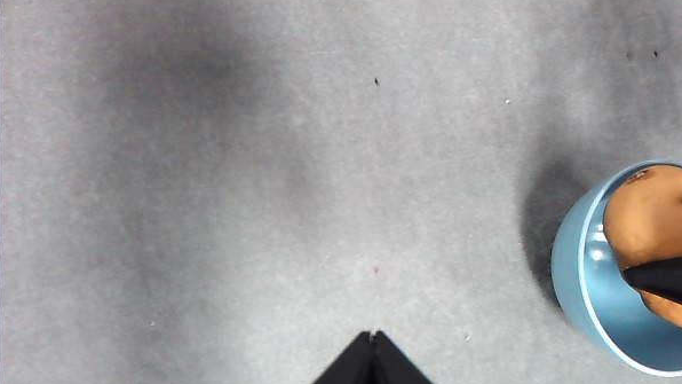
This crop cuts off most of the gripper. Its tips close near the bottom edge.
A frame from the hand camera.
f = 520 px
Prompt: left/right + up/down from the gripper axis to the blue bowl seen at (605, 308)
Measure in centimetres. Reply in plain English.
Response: The in-plane displacement from the gripper axis to the blue bowl seen at (605, 308) amounts to 14.9 cm right and 8.5 cm down.

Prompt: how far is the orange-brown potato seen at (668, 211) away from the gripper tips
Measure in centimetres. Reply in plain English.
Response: The separation between the fingertips and the orange-brown potato seen at (668, 211) measures 19.8 cm.

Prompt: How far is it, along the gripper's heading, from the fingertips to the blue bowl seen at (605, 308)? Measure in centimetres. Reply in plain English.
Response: The approach-axis offset between the TCP and the blue bowl seen at (605, 308) is 19.3 cm.

